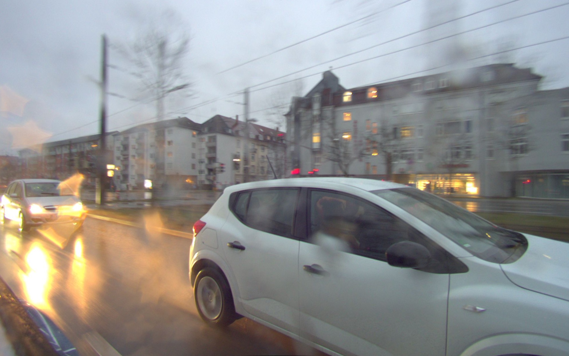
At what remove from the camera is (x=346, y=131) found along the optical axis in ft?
154

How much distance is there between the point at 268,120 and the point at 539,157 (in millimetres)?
29204

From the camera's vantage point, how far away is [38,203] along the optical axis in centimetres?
993

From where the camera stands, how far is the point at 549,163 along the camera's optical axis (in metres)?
29.7

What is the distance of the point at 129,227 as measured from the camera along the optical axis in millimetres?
9938

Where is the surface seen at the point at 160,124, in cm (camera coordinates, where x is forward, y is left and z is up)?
(1163, 472, 200)

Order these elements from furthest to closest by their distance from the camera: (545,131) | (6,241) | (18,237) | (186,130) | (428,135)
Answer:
1. (186,130)
2. (428,135)
3. (545,131)
4. (18,237)
5. (6,241)

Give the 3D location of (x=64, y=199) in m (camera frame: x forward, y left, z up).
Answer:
(10.79, 7.87, -0.79)

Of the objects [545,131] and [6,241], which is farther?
[545,131]

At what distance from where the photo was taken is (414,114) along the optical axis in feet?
137

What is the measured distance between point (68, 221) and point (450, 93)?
472 inches

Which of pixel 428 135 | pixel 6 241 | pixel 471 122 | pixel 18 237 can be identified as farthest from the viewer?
pixel 428 135

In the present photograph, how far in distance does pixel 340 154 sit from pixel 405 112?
36.4ft

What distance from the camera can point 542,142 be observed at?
3006 centimetres

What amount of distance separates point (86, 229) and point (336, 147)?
3594 cm

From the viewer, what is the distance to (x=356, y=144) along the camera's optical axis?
151ft

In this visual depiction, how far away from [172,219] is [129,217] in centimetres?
177

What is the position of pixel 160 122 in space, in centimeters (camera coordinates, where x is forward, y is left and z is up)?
(1165, 472, 209)

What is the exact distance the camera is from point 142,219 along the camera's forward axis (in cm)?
1070

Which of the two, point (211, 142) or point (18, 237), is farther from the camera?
point (211, 142)

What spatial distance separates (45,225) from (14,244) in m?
0.93

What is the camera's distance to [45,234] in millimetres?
9923

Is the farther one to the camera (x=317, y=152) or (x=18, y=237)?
(x=317, y=152)
